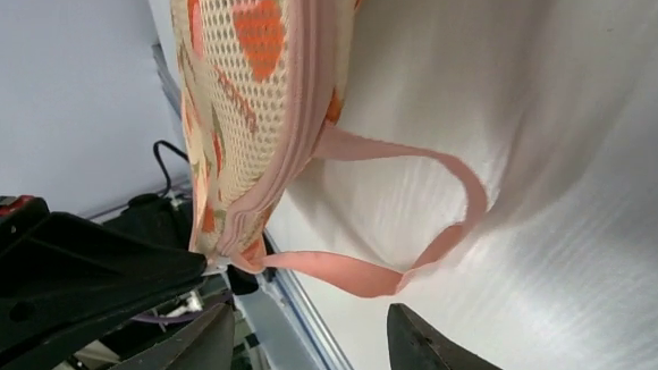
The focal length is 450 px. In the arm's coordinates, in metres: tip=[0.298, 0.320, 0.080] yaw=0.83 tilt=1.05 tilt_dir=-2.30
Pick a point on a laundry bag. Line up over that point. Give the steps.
Laundry bag: at (251, 152)
Where the gripper would land: (455, 240)
Gap right in the image ~ -0.041 m
Gap up in the image ~ 0.036 m
Image right, in the arm's axes = (cos(yaw), sin(yaw)) = (cos(0.83), sin(0.83)) = (0.675, 0.738)
Image up, in the arm's axes = (-sin(yaw), cos(yaw)) = (-0.738, 0.675)
Move = gap right * image right + gap up * image up = -0.041 * (0.675, 0.738) + 0.036 * (-0.738, 0.675) = (-0.054, -0.006) m
New position = tip + move = (0.298, 0.320) + (-0.054, -0.006) = (0.244, 0.314) m
Length of the move = sqrt((-0.054)**2 + (-0.006)**2) = 0.054 m
Lined up before the move (within 0.02 m)? 0.054 >= 0.02, so no
